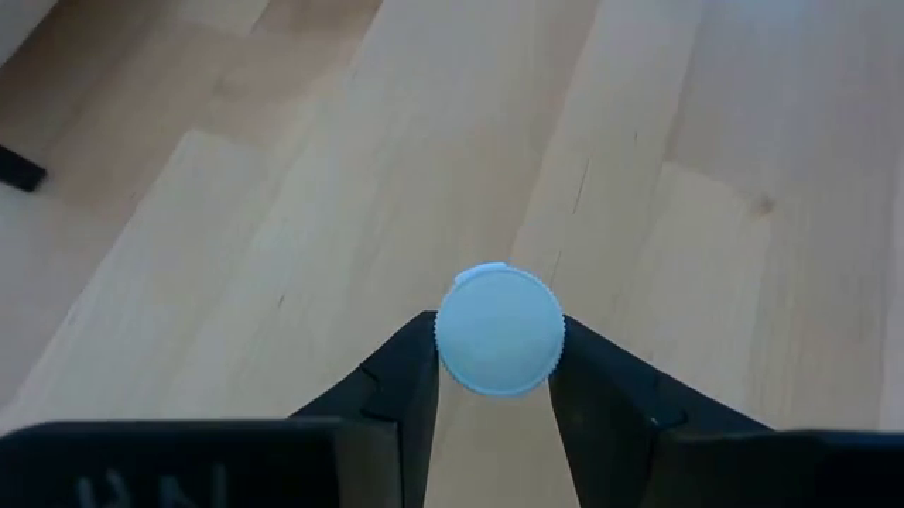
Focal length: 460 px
**How wide is the small white-capped medicine bottle where the fingers would close on it (centimeters)? Answer in JSON.**
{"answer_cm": 2.5}

**What is the distance between the camera and the small white-capped medicine bottle (centimeters)? Answer in JSON.**
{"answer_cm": 9.0}

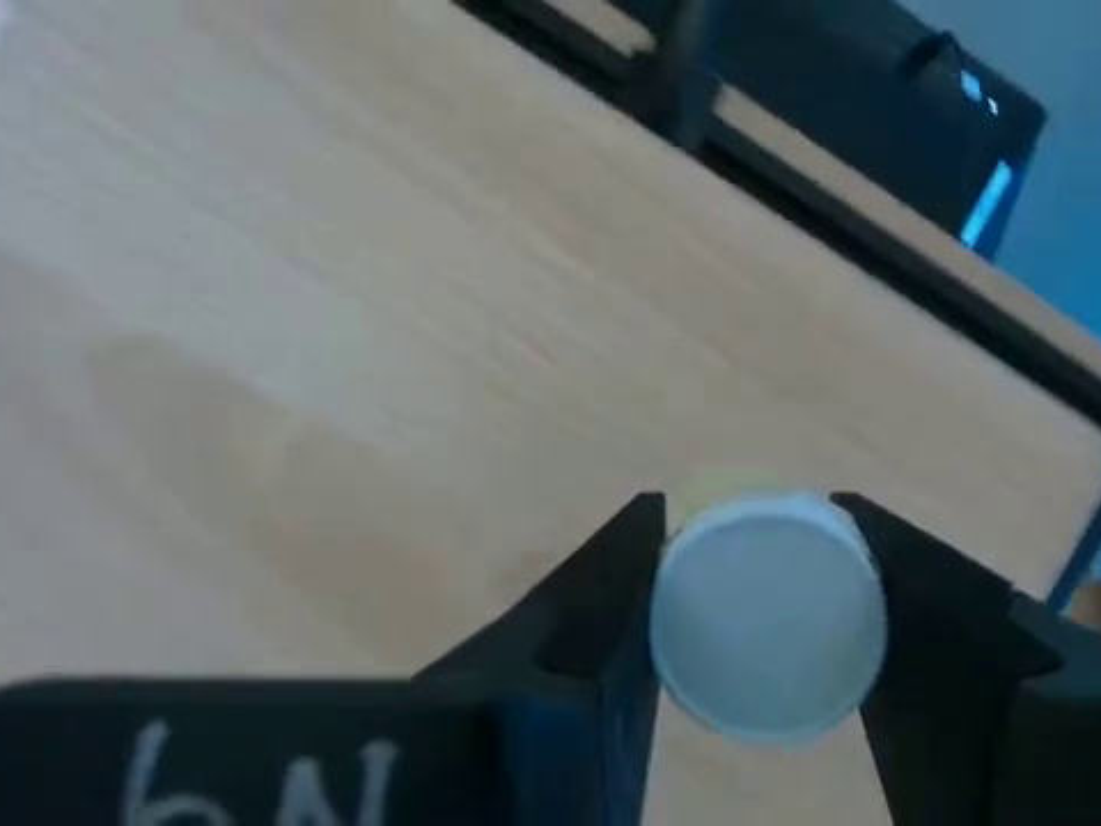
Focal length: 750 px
**How wide is the white-capped bottle where the fingers would close on it (centimeters)? Answer in JSON.**
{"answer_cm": 2.5}

**What is the distance between the camera and the white-capped bottle (centimeters)? Answer in JSON.**
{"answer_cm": 7.8}

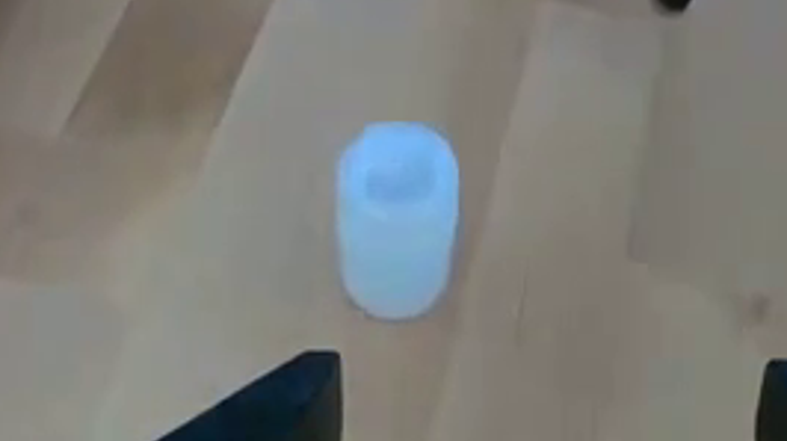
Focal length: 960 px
**How wide is the small whitish bottle where the fingers would close on it (centimeters)? Answer in JSON.**
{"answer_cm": 3.2}

**What is the distance between the camera and the small whitish bottle (centimeters)? Answer in JSON.**
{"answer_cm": 24.5}

